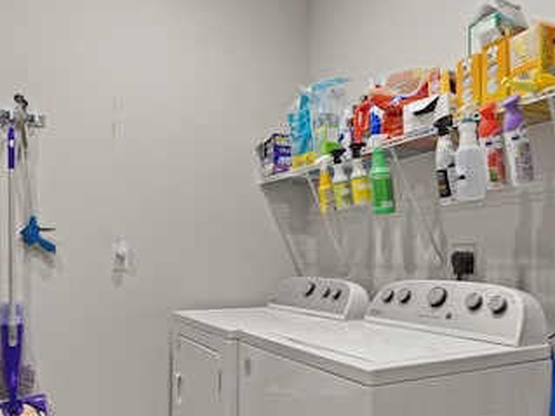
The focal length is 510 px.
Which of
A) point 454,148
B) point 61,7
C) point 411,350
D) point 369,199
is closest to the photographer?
point 411,350

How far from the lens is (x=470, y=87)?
1.53 meters

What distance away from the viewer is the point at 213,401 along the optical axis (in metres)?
1.81

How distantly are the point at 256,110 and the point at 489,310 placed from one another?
1.76 m

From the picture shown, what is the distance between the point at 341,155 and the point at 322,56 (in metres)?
1.01

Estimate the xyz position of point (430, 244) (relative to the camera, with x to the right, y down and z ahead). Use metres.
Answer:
(0.61, 0.15, 1.99)

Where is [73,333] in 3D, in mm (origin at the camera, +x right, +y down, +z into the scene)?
(-914, 574, 2300)

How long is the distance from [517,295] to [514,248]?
0.28m

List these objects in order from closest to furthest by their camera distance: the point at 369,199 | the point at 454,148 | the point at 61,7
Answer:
the point at 454,148
the point at 369,199
the point at 61,7

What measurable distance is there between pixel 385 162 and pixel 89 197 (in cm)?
137

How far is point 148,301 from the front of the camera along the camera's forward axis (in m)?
2.45

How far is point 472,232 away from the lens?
1.82 metres

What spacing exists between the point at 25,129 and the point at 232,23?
3.84 feet

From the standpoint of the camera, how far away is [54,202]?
7.64 feet

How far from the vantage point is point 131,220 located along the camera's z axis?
246cm

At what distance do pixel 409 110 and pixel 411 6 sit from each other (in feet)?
2.29

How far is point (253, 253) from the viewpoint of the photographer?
8.89 ft

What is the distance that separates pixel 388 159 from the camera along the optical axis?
209cm

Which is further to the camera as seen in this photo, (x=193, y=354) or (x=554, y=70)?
(x=193, y=354)

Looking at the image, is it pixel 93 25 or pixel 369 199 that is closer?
pixel 369 199

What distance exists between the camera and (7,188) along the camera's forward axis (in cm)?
225

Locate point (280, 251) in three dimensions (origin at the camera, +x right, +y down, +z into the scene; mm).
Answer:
(25, 248, 2787)

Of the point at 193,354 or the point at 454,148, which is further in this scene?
the point at 193,354
